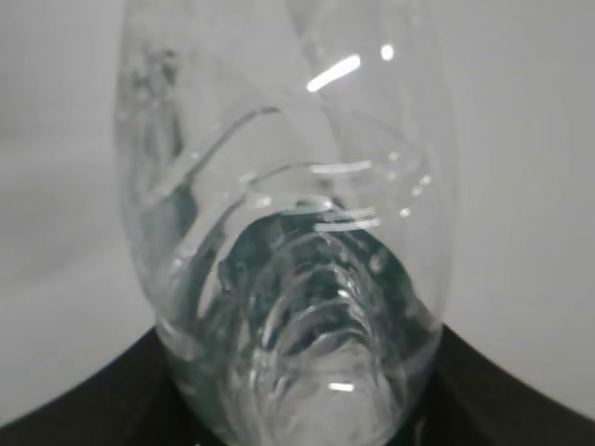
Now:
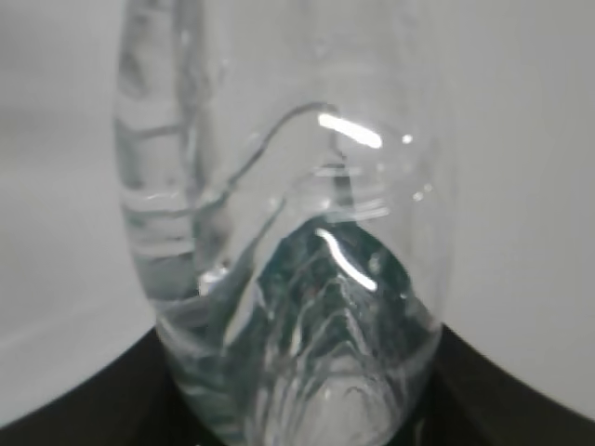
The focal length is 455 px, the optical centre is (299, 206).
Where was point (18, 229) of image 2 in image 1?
[104, 281]
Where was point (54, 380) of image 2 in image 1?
hidden
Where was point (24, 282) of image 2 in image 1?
[125, 324]
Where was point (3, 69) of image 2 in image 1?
[43, 145]
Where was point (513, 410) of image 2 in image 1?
on the gripper
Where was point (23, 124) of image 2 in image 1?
[77, 188]
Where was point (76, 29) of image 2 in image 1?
[94, 86]
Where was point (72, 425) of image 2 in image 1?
on the gripper
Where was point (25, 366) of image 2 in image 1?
hidden
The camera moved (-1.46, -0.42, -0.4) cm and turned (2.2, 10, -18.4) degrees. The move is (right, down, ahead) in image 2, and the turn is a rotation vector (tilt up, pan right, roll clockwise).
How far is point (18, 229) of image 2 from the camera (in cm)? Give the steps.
Same point in image 1: (104, 281)
Lens distortion: small
Corrected for the turn = (104, 281) rotated by (-2.2, -10, 18.4) degrees = (-18, 221)
Disparity in x = -18 − 18 = -36 px
Pixels from centre = -18 − 299 = -317 px
Depth = (focal length × move right − pixels from centre × move ahead) / disparity = (455 × (-1.46) − (-317) × (-0.4)) / (-36) = (-664.3 − 126.8) / (-36) = -791.1 / (-36) = 22.0 cm
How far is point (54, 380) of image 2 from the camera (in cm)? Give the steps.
Same point in image 1: hidden, so can't triangulate
Depth by eye ≈ 23.7 cm
